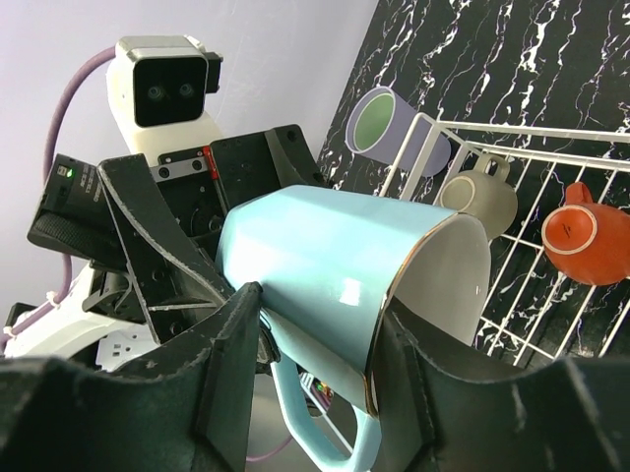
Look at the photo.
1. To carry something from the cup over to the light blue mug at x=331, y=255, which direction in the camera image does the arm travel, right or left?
left
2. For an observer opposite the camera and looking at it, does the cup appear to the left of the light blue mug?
yes
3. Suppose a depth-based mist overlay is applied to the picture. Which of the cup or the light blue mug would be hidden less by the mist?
the light blue mug
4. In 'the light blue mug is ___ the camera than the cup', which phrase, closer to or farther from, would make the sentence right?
closer to
